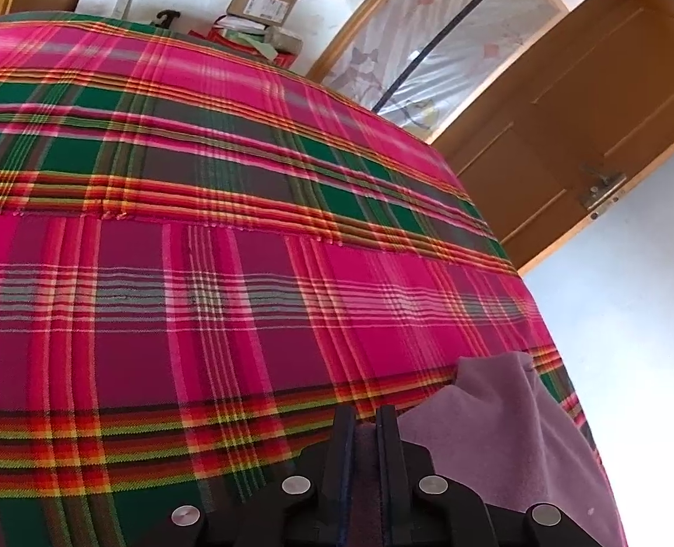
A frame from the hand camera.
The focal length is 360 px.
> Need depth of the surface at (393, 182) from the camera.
38.1 cm
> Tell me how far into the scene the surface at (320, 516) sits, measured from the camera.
6.3 cm
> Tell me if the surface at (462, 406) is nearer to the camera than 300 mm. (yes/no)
Yes
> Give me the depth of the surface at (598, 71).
98.7 cm
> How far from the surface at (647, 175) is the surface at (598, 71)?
56.2 cm
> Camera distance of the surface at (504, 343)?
30.4 cm
